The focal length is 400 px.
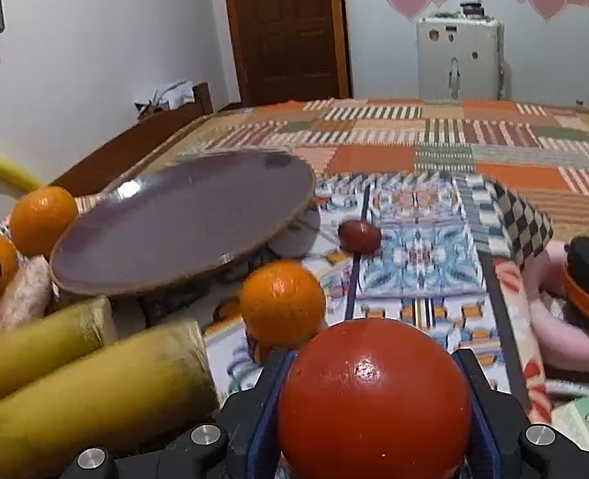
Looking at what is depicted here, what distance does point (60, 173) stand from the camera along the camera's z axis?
4.817ft

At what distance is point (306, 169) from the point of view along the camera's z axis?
277mm

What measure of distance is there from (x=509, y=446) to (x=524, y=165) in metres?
0.802

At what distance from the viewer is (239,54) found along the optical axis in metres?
2.715

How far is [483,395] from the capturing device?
82mm

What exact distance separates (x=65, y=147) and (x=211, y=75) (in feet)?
4.740

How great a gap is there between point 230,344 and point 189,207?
148 mm

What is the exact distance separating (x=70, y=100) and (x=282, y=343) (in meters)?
1.778

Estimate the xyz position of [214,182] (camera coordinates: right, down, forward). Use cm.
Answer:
(-6.7, -4.8, 32.6)

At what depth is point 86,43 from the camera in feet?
4.948

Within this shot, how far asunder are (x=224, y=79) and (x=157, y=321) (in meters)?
2.967

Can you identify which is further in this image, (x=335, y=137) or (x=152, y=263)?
(x=335, y=137)

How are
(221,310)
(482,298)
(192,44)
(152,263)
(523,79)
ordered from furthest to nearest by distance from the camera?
(192,44)
(523,79)
(152,263)
(221,310)
(482,298)

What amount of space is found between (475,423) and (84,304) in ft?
0.559

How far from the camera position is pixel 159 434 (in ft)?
0.425

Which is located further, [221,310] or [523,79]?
[523,79]

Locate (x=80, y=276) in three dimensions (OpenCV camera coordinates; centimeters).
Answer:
(-13.9, 2.1, 22.8)

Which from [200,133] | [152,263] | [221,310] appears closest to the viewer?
[221,310]

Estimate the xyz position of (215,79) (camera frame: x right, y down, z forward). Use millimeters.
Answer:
(-609, -1158, 2718)

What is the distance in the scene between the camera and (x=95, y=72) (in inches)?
63.26

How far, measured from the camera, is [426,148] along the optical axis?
2.763ft

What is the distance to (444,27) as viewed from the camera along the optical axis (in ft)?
4.695

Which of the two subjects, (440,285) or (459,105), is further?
(459,105)
